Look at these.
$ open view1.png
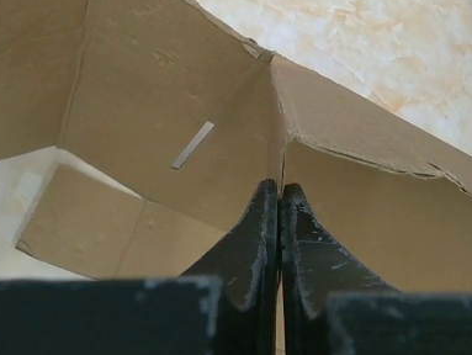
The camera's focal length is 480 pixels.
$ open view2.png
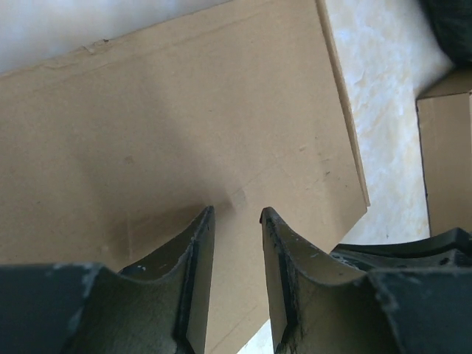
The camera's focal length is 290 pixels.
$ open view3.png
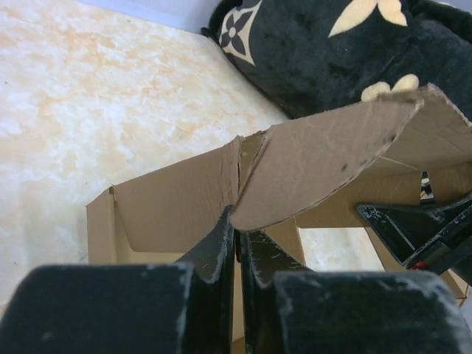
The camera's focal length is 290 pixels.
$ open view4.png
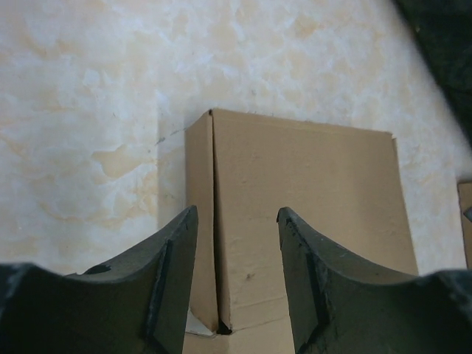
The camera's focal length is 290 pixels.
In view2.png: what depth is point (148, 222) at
about 13 cm
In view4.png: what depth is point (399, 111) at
about 49 cm
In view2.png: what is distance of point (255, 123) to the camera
about 17 cm
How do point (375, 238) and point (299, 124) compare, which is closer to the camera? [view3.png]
point (299, 124)
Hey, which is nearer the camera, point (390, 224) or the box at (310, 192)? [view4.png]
the box at (310, 192)
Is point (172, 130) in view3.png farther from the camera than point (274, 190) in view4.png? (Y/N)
Y
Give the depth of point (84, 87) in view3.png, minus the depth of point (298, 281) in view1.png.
33 cm
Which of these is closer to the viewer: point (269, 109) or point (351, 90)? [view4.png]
point (269, 109)
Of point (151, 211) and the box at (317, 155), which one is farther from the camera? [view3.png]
point (151, 211)
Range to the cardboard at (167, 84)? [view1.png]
about 24 cm
